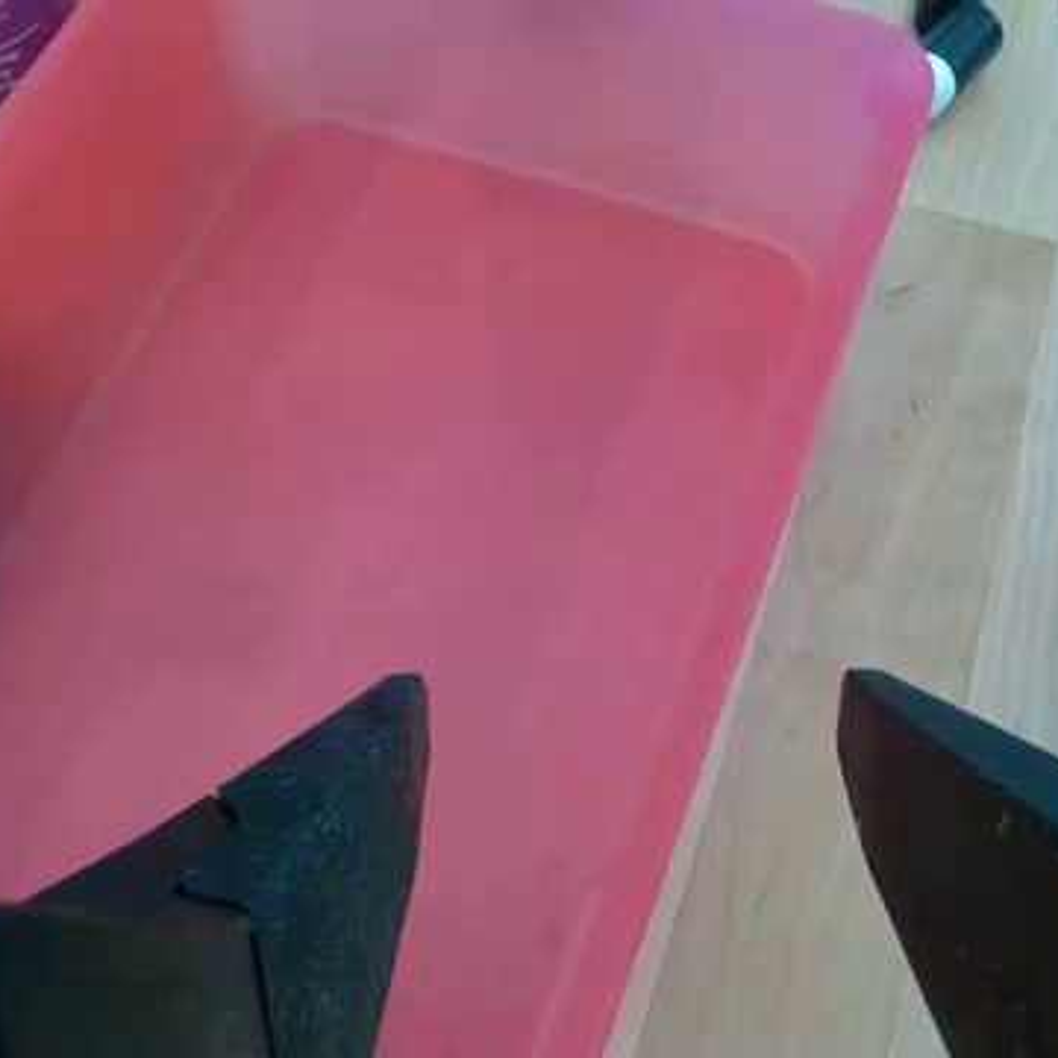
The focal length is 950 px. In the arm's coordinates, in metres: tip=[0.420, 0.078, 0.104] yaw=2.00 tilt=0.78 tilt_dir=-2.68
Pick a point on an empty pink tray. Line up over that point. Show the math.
Empty pink tray: at (330, 501)
Spot straight below the gripper: (602, 833)
Offset right in the image ≈ -0.066 m
Offset up in the image ≈ 0.081 m
Image right, in the arm's axes = (cos(yaw), sin(yaw)) = (cos(2.00), sin(2.00)) = (-0.416, 0.909)
Image up, in the arm's axes = (-sin(yaw), cos(yaw)) = (-0.909, -0.416)
Move = offset right × image right + offset up × image up = -0.066 × (-0.416, 0.909) + 0.081 × (-0.909, -0.416) = (-0.046, -0.094) m
New position = tip + move = (0.420, 0.078) + (-0.046, -0.094) = (0.374, -0.016) m
Length of the move = √((-0.046)² + (-0.094)²) = 0.105 m
Already lined up (within 0.02 m)? 0.105 ≥ 0.02, so no
